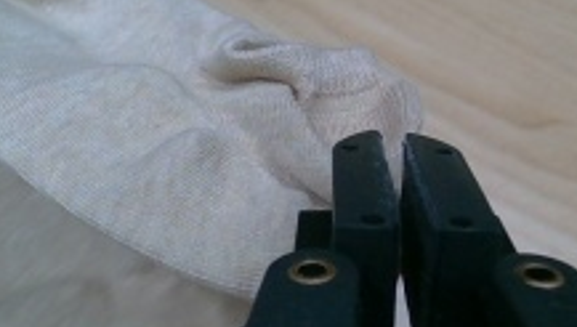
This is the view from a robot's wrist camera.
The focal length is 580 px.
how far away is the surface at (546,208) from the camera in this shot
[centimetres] 18.1
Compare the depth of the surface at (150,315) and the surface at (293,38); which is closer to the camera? surface at (150,315)
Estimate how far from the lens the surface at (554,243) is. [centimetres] 17.4
